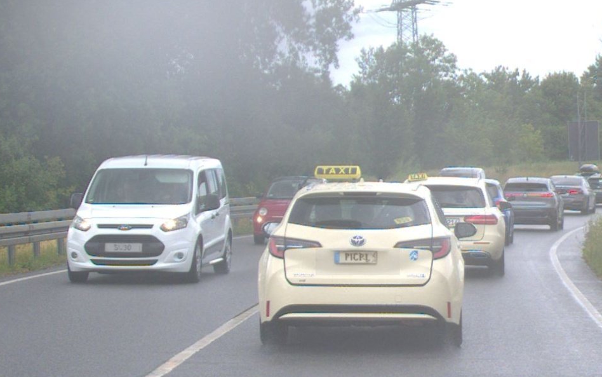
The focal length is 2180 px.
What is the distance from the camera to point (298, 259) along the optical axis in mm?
17833

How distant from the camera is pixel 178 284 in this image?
92.5 ft

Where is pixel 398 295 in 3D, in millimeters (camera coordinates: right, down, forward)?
(798, 866, 17784)

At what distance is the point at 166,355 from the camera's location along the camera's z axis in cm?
1783

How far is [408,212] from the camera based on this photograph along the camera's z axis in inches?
723

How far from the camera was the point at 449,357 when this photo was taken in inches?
709

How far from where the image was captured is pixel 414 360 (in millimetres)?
17426

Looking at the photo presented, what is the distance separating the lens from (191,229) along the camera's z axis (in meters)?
30.1

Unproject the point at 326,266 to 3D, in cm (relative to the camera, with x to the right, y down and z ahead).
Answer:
(21, 63, 1782)

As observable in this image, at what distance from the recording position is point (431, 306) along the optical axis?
17.7 metres

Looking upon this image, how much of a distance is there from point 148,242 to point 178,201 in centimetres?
95

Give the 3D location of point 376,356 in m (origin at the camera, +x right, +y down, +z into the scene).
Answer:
(0.62, 1.38, 17.94)

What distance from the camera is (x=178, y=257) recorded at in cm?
3026
